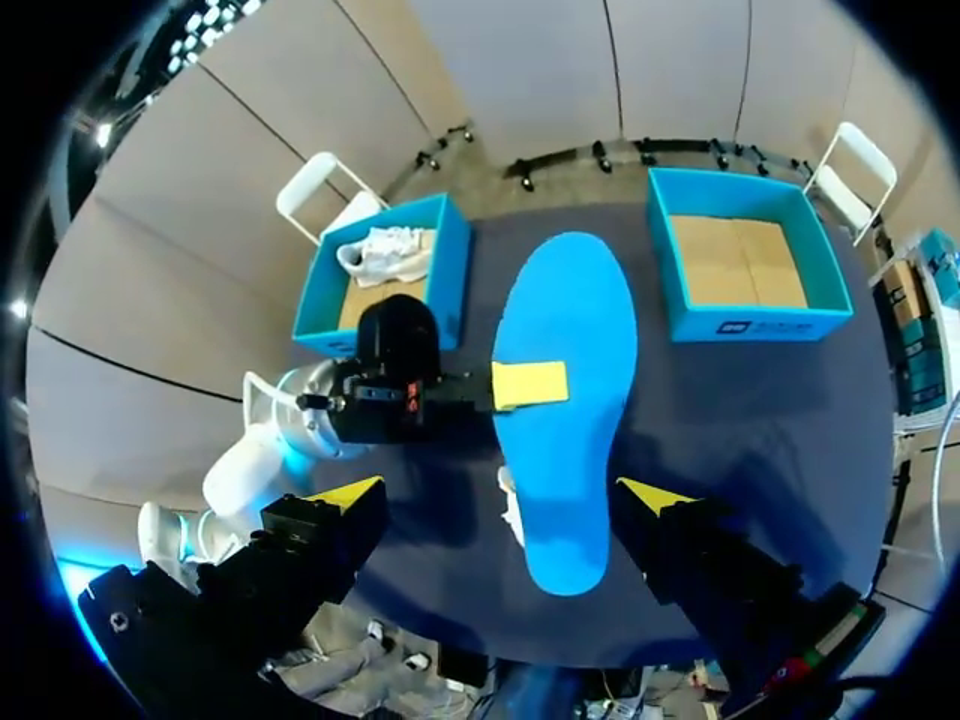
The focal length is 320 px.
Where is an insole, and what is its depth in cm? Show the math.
Location: (579, 308)
Edges: (497, 414), (620, 414)
Size in the image = 620 - 497 = 123 px
Real size ≈ 7.2 cm
Distance from the camera = focal length · real size / size in the image = 320 · 7.2 / 123 = 18.7 cm
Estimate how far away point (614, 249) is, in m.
0.586
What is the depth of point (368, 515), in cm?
8.8
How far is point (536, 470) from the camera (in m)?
0.184
